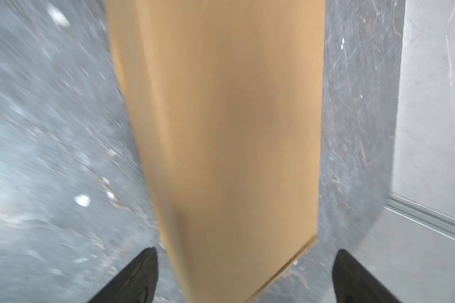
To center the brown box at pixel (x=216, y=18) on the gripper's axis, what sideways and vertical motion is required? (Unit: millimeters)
Left 16 millimeters and up 91 millimeters
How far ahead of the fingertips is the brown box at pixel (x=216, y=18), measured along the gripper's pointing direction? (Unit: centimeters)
8.0 centimeters
